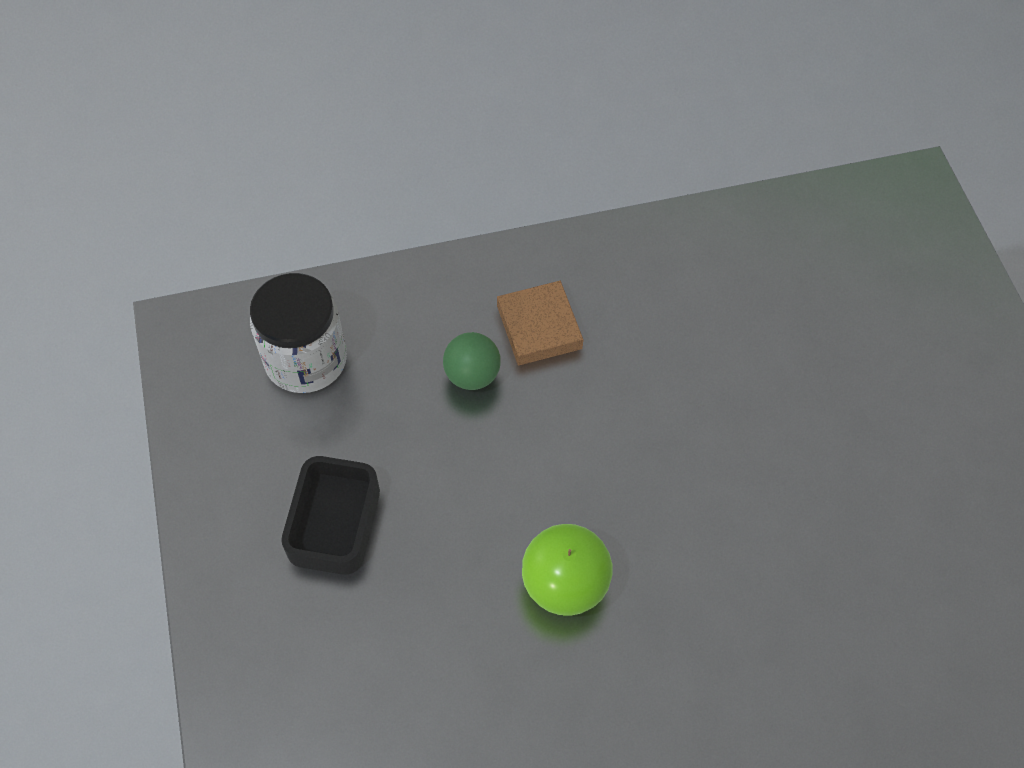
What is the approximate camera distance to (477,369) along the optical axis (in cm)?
114.5

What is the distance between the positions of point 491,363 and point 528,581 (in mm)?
224

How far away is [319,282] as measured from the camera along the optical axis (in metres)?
1.128

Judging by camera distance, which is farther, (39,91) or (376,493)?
(39,91)

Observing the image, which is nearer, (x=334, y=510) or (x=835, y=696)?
(x=835, y=696)

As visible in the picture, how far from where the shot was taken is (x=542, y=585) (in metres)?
1.028

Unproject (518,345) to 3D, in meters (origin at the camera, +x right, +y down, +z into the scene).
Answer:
(0.006, -0.038, 1.190)

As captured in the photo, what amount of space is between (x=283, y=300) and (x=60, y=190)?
1454 millimetres

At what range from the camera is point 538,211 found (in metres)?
2.352

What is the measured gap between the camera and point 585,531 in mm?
1050

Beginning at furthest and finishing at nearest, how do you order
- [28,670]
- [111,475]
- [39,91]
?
[39,91] → [111,475] → [28,670]

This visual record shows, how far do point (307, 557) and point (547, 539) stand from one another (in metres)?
0.217

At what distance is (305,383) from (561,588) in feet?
1.086

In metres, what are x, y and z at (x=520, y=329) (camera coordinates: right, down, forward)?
(0.009, -0.055, 1.199)

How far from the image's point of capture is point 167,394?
118.2cm

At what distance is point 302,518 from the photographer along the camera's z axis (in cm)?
111.7

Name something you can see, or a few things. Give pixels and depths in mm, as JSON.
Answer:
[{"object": "jar", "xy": [298, 332], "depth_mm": 1101}, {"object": "ball", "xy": [471, 361], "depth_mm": 1143}]

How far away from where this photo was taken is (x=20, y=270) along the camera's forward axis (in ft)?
7.459
